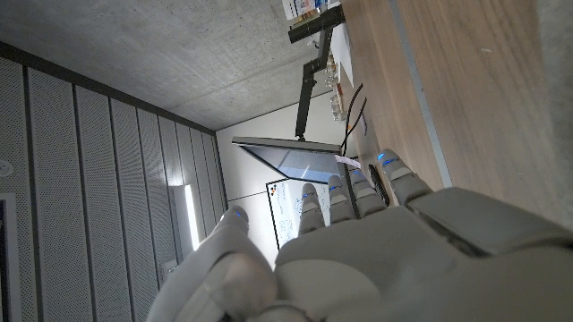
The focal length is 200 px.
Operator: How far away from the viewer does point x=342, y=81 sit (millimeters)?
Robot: Looks like 1127mm.
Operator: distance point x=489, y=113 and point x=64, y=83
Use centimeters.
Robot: I'd say 185.7cm.
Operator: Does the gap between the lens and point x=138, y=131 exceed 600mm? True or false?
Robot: true
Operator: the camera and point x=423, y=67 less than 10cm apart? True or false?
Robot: false
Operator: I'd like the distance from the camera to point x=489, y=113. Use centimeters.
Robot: 15.0cm or so.
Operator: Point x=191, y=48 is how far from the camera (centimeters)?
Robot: 128.4cm.
